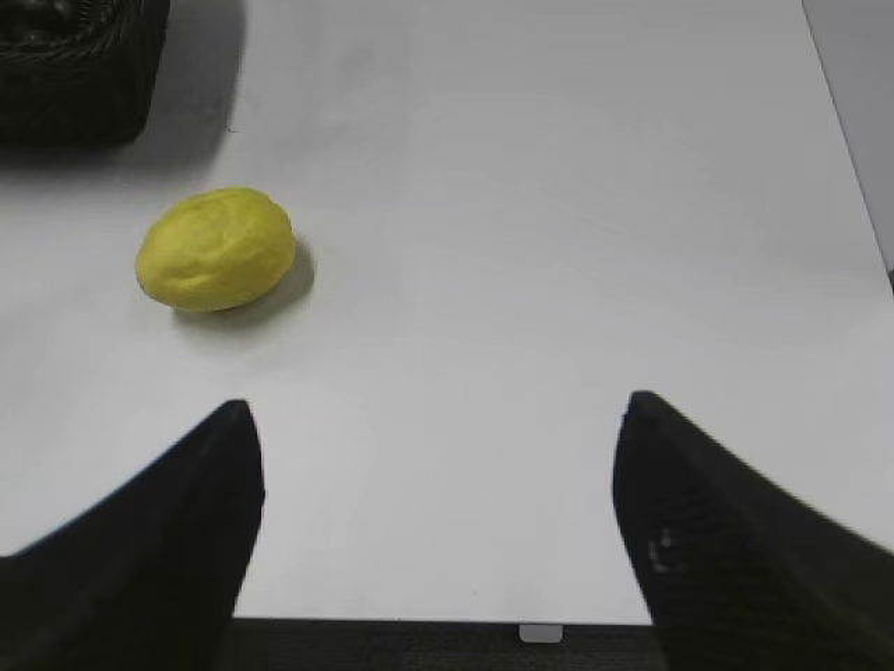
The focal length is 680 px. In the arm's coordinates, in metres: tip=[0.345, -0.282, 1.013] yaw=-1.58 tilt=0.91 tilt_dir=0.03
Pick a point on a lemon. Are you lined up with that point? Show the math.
Lemon: pixel (217, 250)
Spot straight below the gripper: (455, 588)
Gap right in the image ≈ -0.115 m
Gap up in the image ≈ 0.152 m
Image right, in the arm's axes = (cos(yaw), sin(yaw)) = (cos(-1.58), sin(-1.58)) = (-0.009, -1.000)
Image up, in the arm's axes = (-sin(yaw), cos(yaw)) = (1.000, -0.009)
Move = gap right × image right + gap up × image up = -0.115 × (-0.009, -1.000) + 0.152 × (1.000, -0.009) = (0.153, 0.114) m
New position = tip + move = (0.345, -0.282) + (0.153, 0.114) = (0.498, -0.168) m
Distance to move = √(0.153² + 0.114²) = 0.191 m
Lined up (within 0.02 m)? 0.191 ≥ 0.02, so no
